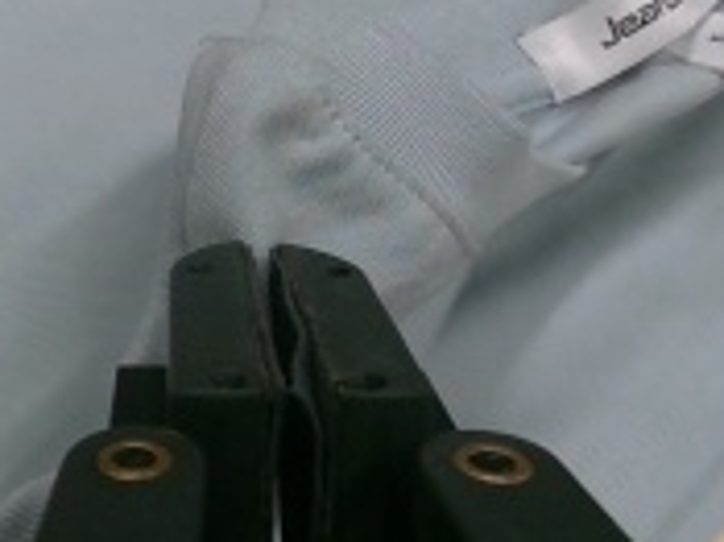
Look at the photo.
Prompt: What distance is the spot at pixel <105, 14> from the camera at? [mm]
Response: 191

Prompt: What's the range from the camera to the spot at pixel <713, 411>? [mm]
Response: 184

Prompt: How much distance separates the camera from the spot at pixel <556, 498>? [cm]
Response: 7.2

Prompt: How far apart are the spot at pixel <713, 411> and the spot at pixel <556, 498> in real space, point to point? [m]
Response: 0.124

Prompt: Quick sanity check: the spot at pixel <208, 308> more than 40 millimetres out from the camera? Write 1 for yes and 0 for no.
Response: 1

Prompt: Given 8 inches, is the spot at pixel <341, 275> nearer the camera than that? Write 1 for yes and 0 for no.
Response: 1

